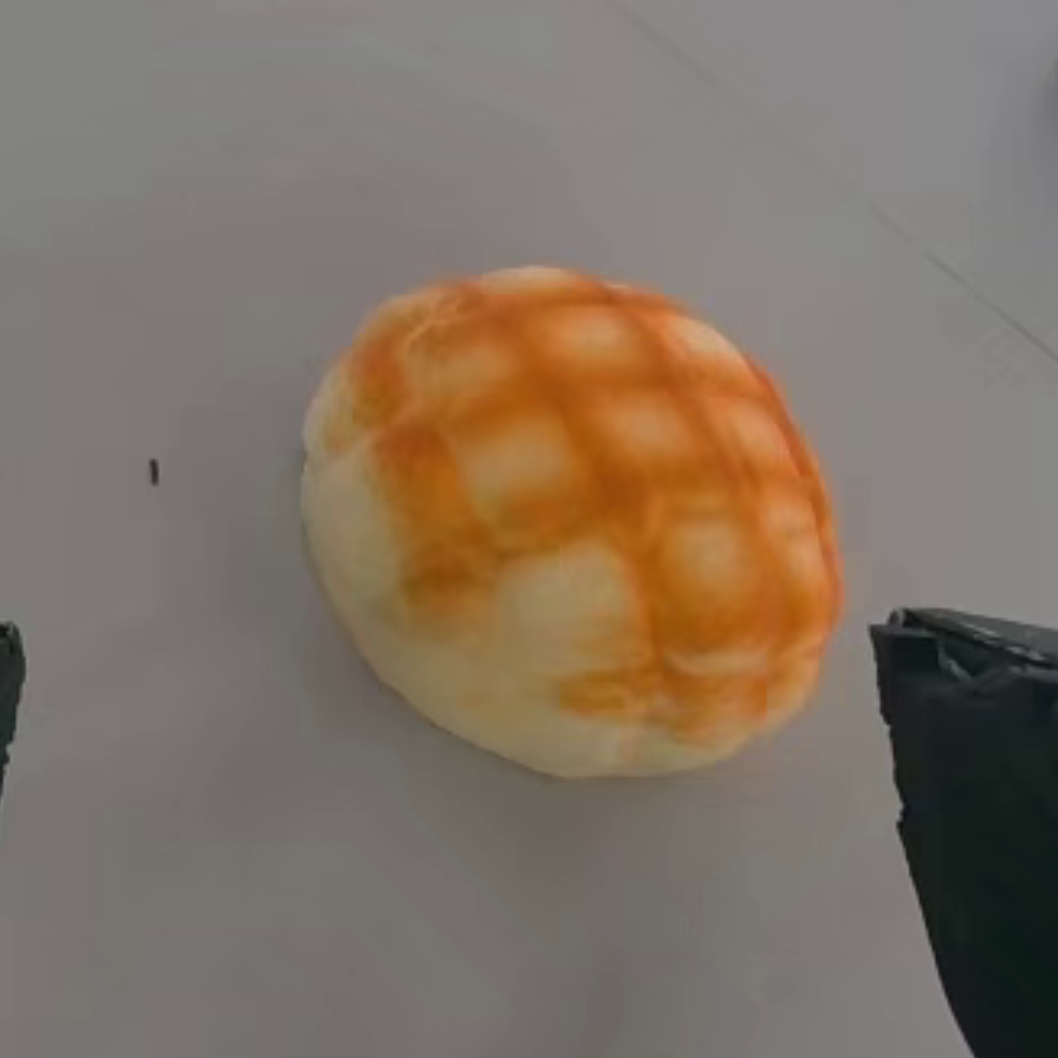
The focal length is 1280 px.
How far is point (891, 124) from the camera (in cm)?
35.7
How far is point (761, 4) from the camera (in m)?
0.375
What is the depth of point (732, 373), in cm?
21.1
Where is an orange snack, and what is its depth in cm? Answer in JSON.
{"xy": [564, 503], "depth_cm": 18.5}
